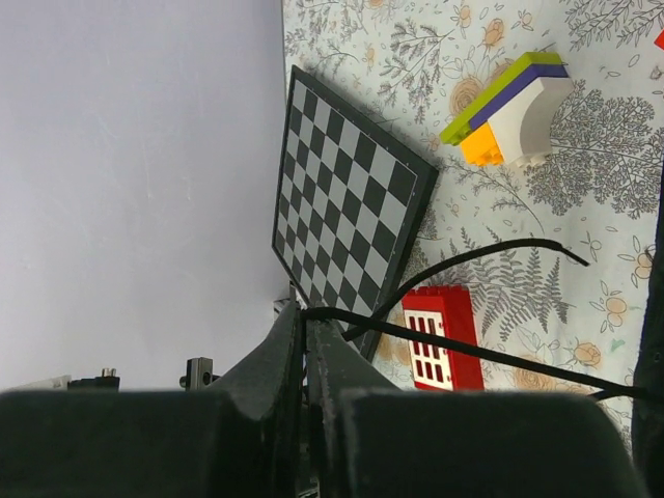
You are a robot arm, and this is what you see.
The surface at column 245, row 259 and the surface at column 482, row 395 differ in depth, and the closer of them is the surface at column 482, row 395.
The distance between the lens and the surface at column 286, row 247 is 29.0 inches.
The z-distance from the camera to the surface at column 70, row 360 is 28.1 inches.
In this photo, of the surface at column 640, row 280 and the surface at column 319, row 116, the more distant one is the surface at column 319, row 116.
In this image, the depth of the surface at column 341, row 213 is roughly 22.2 inches.
